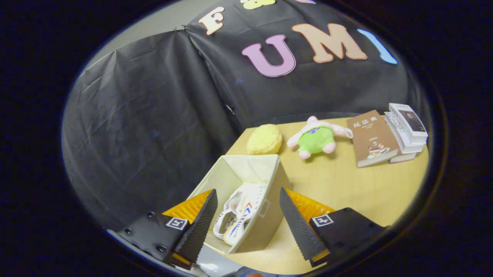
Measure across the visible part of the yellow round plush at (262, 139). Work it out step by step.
Real size ~ 14.5 cm
Opposite edges: (248, 139), (282, 139)
Apparent size = 282 - 248 = 34 px
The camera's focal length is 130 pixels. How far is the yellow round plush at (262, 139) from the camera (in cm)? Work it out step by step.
Distance = focal length * real size / apparent size = 130 * 14.5 / 34 = 55.4 cm
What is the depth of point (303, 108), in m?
0.742
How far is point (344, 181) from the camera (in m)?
0.286
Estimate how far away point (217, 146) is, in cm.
97.8
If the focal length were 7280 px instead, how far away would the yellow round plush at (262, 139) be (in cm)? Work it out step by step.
Distance = focal length * real size / apparent size = 7280 * 14.5 / 34 = 3104.7 cm
